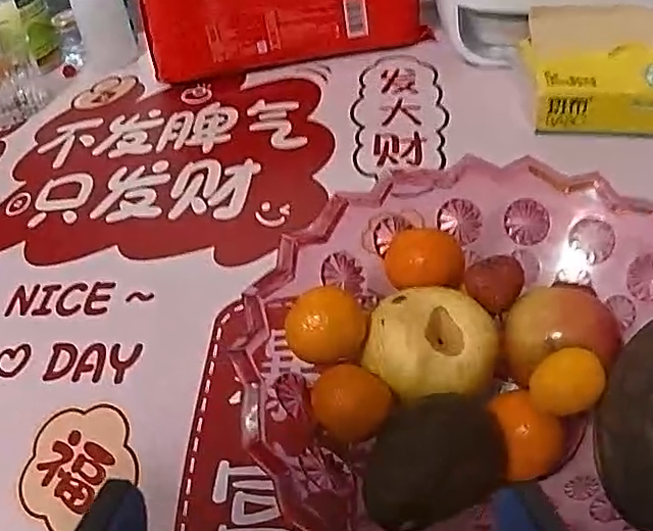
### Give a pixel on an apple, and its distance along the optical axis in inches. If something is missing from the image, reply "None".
(559, 327), 11.5 inches

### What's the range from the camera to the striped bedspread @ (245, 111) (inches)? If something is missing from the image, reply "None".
None

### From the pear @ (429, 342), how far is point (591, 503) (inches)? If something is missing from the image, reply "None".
4.5 inches.

